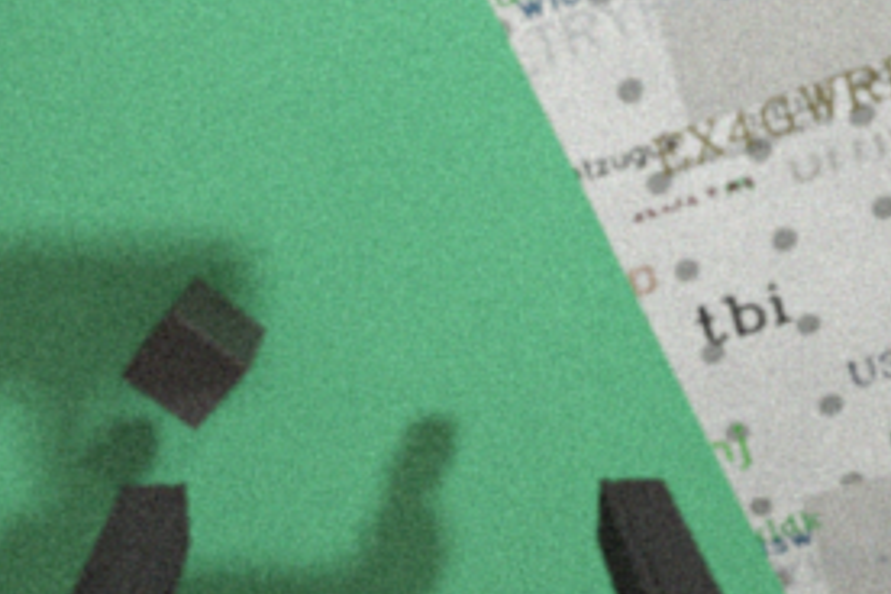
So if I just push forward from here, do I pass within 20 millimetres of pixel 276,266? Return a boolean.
false
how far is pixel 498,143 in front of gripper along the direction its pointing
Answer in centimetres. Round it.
approx. 13 centimetres
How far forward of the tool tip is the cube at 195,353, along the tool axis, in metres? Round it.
approx. 0.11 metres
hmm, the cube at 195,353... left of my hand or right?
left
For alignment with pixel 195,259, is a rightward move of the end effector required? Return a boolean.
false
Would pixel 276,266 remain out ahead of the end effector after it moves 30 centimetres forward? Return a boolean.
false
